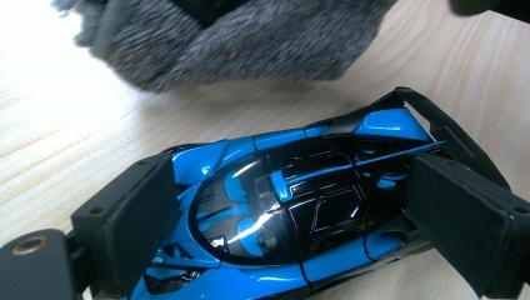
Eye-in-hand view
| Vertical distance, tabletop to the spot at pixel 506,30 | 0 in |
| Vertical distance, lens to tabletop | 4 in |
